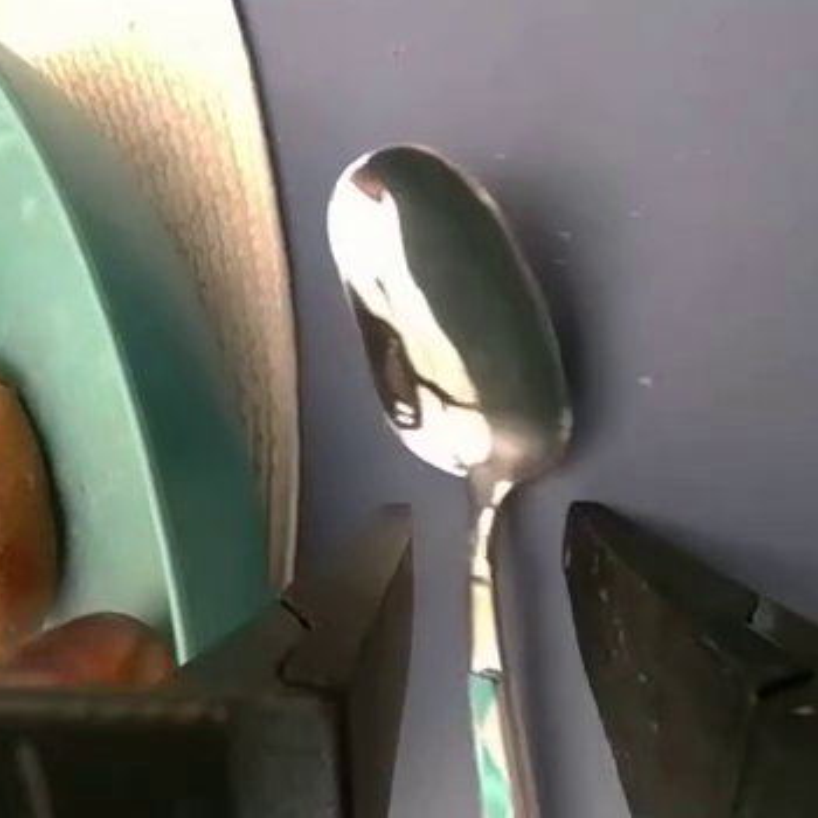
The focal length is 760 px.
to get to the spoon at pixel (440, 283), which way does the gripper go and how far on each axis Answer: Approximately 0.8 centimetres to the left, 3.7 centimetres up and 0.4 centimetres back.
